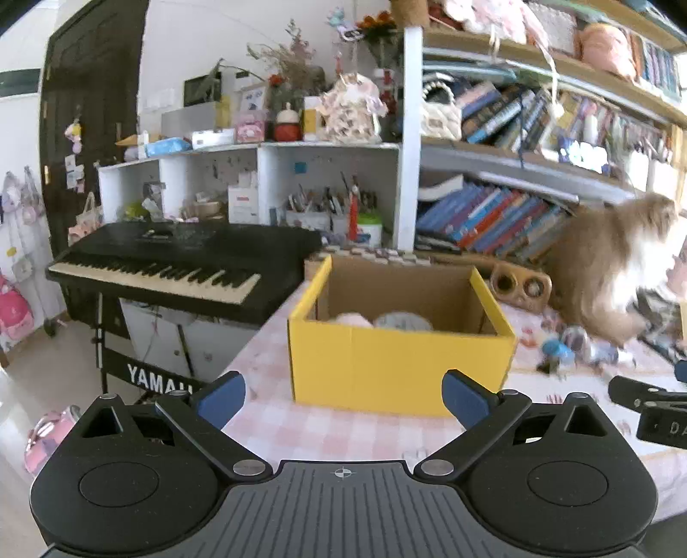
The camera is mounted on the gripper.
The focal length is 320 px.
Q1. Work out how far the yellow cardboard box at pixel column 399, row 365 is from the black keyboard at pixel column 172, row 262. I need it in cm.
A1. ~65.0 cm.

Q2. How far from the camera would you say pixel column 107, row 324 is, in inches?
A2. ~60.6 in.

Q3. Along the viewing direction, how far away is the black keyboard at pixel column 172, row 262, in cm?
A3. ~71.9 cm.

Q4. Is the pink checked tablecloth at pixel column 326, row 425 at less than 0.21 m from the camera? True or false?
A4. False.

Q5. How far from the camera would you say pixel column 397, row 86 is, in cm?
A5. ~65.2 cm.

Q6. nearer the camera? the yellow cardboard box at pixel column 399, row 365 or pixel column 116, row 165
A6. The yellow cardboard box at pixel column 399, row 365.

